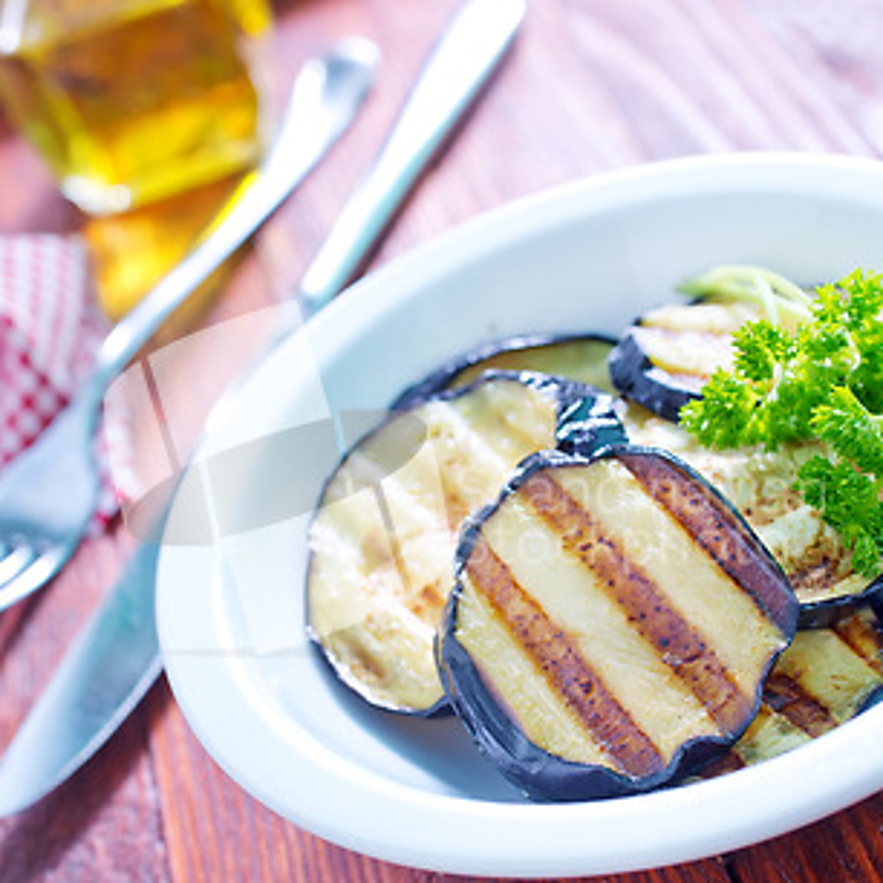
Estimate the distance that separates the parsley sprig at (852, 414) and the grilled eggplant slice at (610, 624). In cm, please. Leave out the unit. 6.2
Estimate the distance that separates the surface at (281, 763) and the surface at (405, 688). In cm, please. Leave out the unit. 3.9
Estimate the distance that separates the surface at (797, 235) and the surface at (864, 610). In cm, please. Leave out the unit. 9.6
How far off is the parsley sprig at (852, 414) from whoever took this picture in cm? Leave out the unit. 38.1
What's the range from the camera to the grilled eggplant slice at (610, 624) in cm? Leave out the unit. 37.6
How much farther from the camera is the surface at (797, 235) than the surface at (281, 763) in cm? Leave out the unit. 7.1
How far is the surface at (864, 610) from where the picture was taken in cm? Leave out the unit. 39.3
